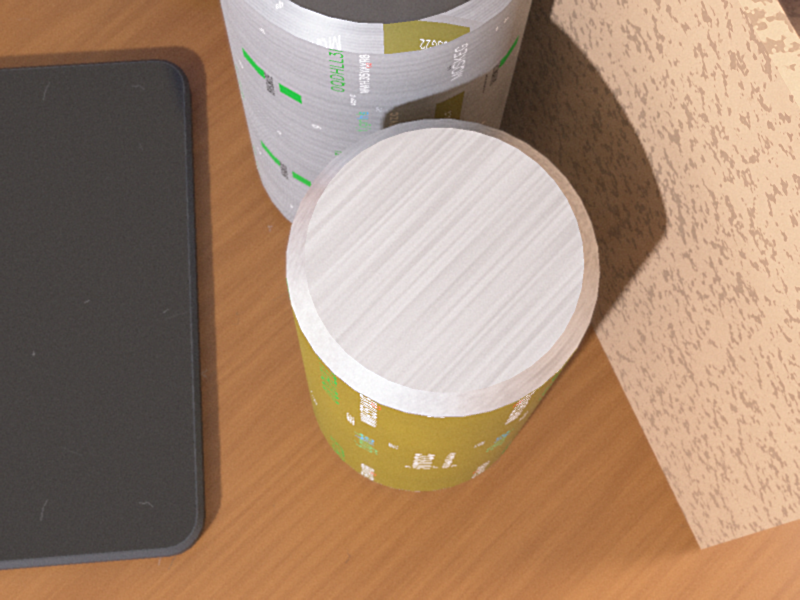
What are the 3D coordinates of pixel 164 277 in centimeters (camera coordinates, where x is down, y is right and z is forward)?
(-0.7, -7.2, 35.8)

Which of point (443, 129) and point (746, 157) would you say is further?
point (443, 129)

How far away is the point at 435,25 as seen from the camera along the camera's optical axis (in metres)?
0.243

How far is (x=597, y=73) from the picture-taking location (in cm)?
28.3

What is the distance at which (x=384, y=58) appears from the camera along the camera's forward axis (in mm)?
246

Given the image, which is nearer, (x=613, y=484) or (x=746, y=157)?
(x=746, y=157)

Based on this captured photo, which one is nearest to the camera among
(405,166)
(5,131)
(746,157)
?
(746,157)

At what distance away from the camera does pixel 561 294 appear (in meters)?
0.241

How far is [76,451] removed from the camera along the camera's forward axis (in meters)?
0.342

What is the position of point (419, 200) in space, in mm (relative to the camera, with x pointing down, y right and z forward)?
(-21, 4, 246)

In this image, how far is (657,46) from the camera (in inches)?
9.66

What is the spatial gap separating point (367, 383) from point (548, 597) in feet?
0.447

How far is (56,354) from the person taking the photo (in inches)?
13.79

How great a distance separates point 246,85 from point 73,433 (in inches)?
4.68

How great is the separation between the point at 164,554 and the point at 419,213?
14.7 cm

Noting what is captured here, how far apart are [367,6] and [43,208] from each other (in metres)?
0.171

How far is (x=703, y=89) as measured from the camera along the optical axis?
23.3cm

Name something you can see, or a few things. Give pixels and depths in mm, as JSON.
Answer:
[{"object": "can", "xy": [437, 297], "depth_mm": 240}]
